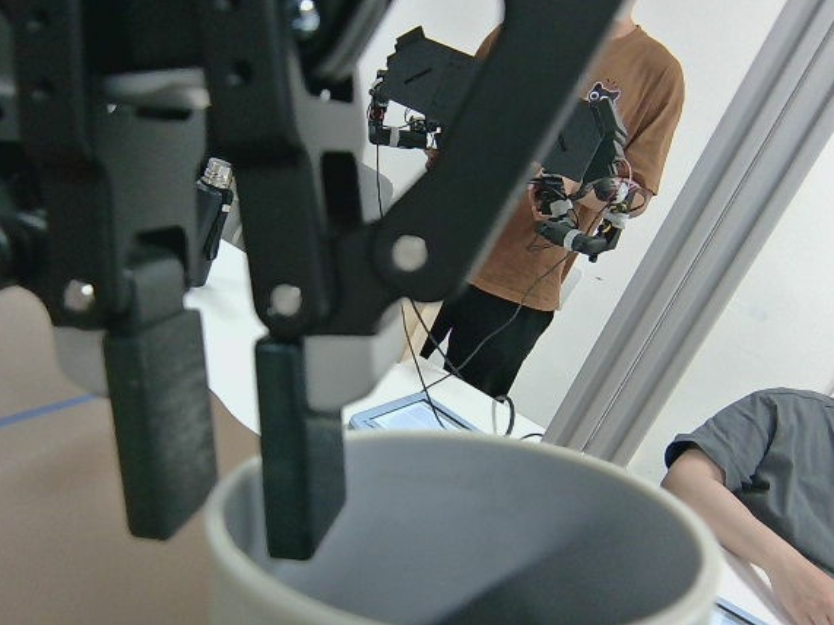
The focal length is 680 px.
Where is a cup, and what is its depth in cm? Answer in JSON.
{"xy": [475, 552], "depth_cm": 15.5}
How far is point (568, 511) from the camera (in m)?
0.146
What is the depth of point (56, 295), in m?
0.103
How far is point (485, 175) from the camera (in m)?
0.084
